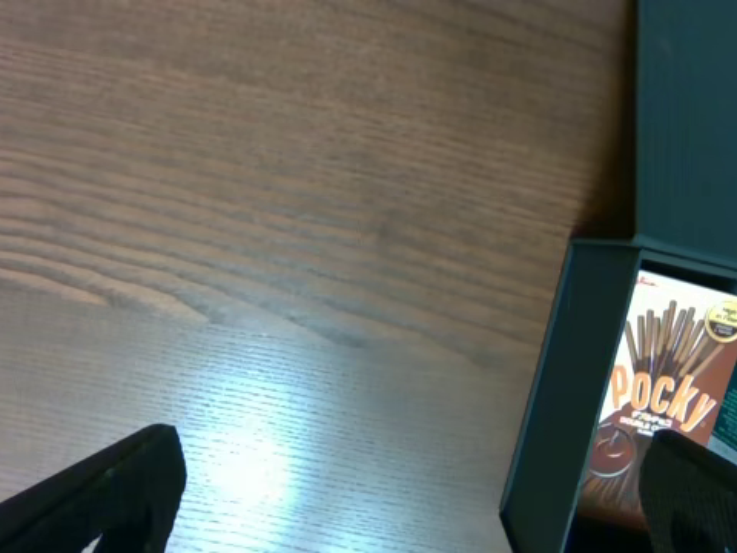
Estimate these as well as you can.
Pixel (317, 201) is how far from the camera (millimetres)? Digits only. 296
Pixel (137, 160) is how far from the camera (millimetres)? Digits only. 299
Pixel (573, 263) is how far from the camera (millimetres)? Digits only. 284
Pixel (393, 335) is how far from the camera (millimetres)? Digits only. 302
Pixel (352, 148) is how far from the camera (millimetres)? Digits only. 292
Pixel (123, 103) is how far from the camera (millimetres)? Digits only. 296
